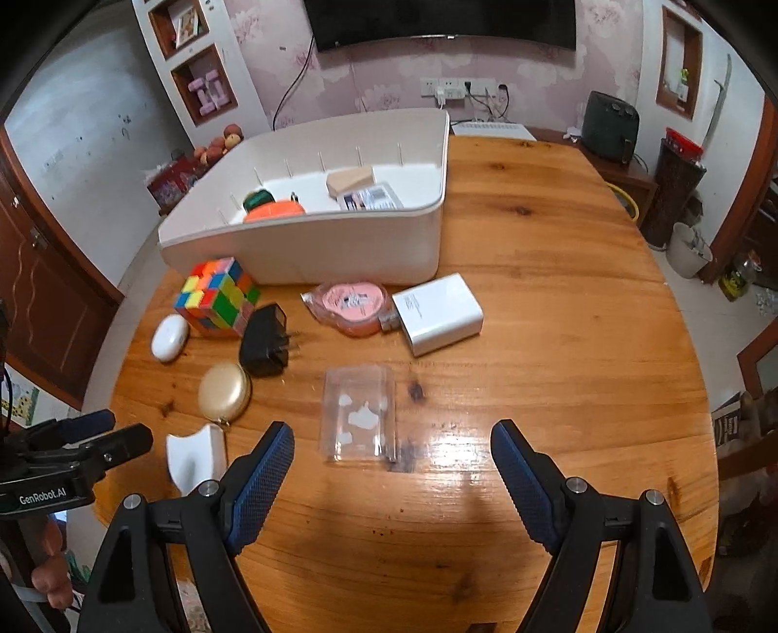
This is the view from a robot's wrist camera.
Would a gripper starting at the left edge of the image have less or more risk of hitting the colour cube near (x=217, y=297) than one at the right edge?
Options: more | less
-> more
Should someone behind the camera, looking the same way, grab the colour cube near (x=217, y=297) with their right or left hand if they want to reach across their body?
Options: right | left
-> right
